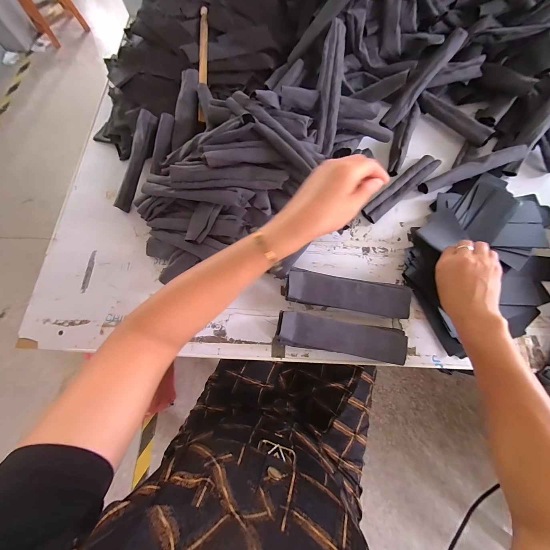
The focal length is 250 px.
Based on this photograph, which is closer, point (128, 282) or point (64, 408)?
point (64, 408)

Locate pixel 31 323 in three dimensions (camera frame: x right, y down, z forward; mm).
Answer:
(-414, 82, 429)

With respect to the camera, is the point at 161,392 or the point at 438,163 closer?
the point at 438,163

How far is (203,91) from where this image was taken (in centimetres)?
45.4

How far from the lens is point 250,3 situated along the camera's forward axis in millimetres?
539

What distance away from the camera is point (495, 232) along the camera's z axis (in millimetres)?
425

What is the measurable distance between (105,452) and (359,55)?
29.72 inches

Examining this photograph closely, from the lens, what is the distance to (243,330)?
415mm

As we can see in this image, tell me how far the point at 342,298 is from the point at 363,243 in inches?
4.94

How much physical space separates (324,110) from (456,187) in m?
0.291

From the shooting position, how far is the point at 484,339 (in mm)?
324

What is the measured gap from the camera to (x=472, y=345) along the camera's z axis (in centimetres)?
33.4

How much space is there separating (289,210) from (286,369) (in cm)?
38.4

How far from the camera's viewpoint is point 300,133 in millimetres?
414

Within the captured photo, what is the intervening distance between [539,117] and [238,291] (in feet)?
2.066

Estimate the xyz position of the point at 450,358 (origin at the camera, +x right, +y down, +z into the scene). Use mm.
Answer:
(272, 129, 391)

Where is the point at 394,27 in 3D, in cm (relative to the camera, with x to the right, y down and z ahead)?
(23.3, -48.3, 49.2)

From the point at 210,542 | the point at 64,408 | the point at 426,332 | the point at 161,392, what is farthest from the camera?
the point at 161,392

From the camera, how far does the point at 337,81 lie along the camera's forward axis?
0.408m

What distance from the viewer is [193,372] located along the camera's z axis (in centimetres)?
110.4

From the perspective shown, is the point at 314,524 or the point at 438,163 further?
the point at 438,163

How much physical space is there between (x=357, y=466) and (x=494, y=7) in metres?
0.927

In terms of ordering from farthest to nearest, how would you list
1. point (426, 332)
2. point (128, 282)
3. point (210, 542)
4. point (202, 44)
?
point (202, 44)
point (128, 282)
point (426, 332)
point (210, 542)
